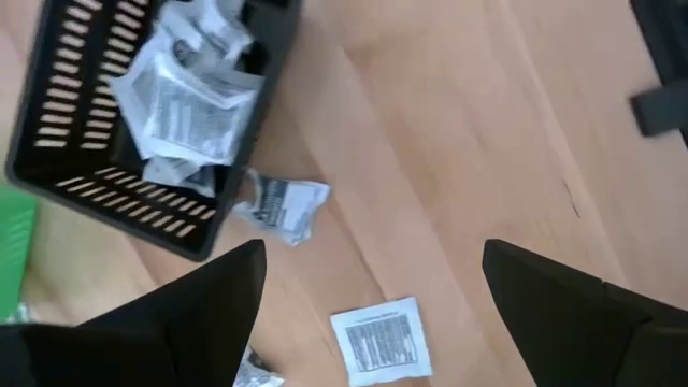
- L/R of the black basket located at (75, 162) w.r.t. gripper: left
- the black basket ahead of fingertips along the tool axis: 95 millimetres
